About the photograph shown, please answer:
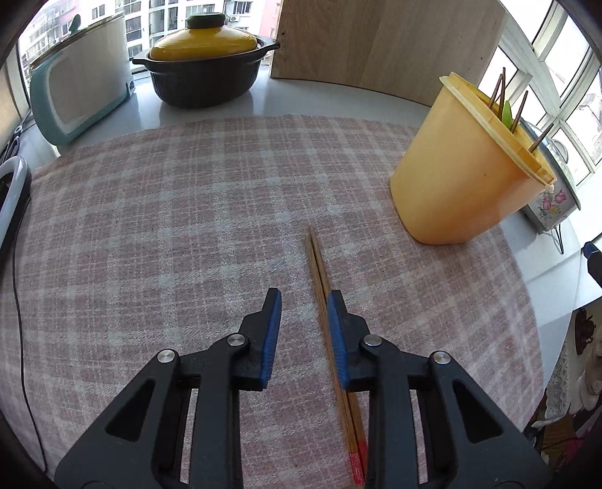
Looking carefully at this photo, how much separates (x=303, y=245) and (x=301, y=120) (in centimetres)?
17.3

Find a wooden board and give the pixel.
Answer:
(387, 44)

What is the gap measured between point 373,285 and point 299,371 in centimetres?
8.8

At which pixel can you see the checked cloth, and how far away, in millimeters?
(151, 225), 160 millimeters

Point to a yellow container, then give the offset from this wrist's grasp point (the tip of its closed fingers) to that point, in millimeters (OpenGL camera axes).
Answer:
[458, 180], offset (117, 77, -11)

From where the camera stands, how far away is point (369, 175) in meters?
0.241

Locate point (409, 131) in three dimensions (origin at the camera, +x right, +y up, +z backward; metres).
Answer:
(0.177, 0.173, -0.323)

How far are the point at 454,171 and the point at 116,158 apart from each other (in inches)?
12.60

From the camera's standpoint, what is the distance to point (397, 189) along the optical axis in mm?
220

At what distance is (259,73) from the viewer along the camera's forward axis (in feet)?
1.057

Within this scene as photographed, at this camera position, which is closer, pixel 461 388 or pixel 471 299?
pixel 461 388

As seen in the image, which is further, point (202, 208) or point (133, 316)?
point (202, 208)

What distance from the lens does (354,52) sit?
306 mm

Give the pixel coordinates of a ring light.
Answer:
[11,188]

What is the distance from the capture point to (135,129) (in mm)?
206

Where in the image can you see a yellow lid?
[204, 44]

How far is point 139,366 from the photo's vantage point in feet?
0.359

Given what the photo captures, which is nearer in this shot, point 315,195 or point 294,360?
point 294,360

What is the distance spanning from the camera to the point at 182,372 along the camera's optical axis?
62 mm

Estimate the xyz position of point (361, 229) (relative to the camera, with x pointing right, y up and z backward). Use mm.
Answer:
(52, 7, -203)

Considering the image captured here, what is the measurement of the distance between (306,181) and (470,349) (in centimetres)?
23.8

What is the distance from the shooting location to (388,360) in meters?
0.065
